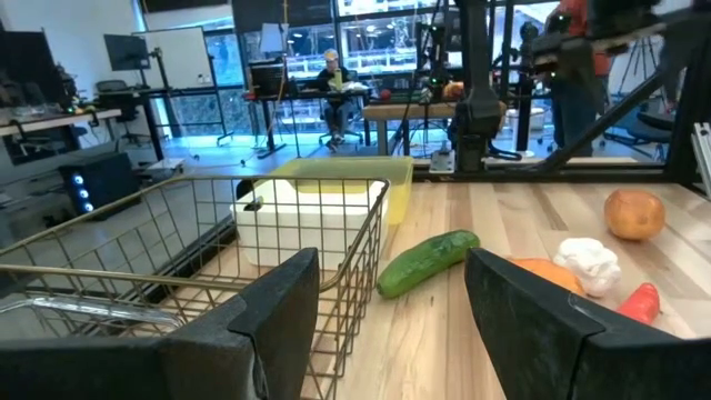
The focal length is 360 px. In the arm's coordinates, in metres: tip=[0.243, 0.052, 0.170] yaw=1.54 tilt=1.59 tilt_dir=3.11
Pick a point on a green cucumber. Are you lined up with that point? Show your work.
Green cucumber: pixel (438, 253)
Spot straight below the gripper: below the image
Offset right in the image ≈ 0.072 m
Offset up in the image ≈ 0.278 m
Image right, in the arm's axes = (cos(yaw), sin(yaw)) = (cos(1.54), sin(1.54)) = (0.031, 1.000)
Image up, in the arm's axes = (-sin(yaw), cos(yaw)) = (-1.000, 0.031)
Move = offset right × image right + offset up × image up = 0.072 × (0.031, 1.000) + 0.278 × (-1.000, 0.031) = (-0.276, 0.081) m
Target = tip + move = (0.243, 0.052) + (-0.276, 0.081) = (-0.033, 0.133) m
Length of the move = √((-0.276)² + 0.081²) = 0.288 m
Lined up (within 0.02 m)? 0.288 ≥ 0.02, so no
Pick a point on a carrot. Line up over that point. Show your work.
Carrot: pixel (638, 309)
Spot straight below the gripper: below the image
Offset right in the image ≈ 0.228 m
Offset up in the image ≈ 0.171 m
Image right, in the arm's axes = (cos(yaw), sin(yaw)) = (cos(1.54), sin(1.54)) = (0.031, 1.000)
Image up, in the arm's axes = (-sin(yaw), cos(yaw)) = (-1.000, 0.031)
Move = offset right × image right + offset up × image up = 0.228 × (0.031, 1.000) + 0.171 × (-1.000, 0.031) = (-0.164, 0.233) m
Target = tip + move = (0.243, 0.052) + (-0.164, 0.233) = (0.079, 0.285) m
Length of the move = √((-0.164)² + 0.233²) = 0.285 m
Lined up already (within 0.02 m)? 0.285 ≥ 0.02, so no
